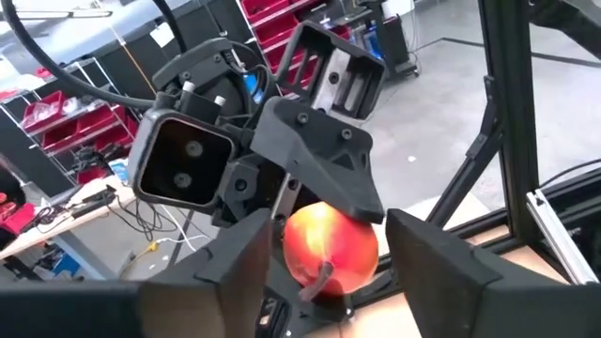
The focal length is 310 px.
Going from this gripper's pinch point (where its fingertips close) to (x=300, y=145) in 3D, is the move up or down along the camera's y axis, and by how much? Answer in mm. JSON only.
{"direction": "up", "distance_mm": 31}

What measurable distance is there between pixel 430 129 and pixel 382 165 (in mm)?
578

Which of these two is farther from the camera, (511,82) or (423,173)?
(423,173)

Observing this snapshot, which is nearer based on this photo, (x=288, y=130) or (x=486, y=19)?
(x=288, y=130)

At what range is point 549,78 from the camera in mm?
2434

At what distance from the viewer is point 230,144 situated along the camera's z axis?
0.179m

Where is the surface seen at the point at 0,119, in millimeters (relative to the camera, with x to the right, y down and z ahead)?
(-3006, -519, 2995)

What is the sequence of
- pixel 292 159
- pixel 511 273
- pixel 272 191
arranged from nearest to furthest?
pixel 511 273 → pixel 292 159 → pixel 272 191

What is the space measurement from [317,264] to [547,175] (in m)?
2.102

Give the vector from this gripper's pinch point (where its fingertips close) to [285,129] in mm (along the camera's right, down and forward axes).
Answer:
(-18, -39, 33)

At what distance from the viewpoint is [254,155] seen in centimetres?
17.6

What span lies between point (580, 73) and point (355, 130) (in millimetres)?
3116

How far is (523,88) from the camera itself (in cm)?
36.2

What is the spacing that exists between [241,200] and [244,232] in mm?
93

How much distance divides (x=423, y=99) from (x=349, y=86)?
10.576 ft

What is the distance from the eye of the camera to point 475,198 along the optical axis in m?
0.616

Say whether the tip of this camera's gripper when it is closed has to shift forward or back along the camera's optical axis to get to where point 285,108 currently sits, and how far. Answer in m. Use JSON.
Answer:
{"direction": "forward", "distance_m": 0.040}

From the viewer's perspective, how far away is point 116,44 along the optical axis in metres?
3.477

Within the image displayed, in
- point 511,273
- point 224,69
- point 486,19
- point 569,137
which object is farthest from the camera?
point 569,137

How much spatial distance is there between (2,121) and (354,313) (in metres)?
4.040

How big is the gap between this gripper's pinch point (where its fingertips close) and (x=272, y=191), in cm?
7.3

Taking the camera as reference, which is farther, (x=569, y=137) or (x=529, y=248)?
(x=569, y=137)

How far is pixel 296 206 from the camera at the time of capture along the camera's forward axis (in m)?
0.177

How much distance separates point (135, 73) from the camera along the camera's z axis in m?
3.587

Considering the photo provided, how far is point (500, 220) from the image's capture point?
532 mm

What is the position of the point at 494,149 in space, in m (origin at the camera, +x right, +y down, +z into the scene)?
(0.257, -0.030, 0.405)

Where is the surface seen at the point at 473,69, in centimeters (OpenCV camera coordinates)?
(181.4, -109.5, 320.6)
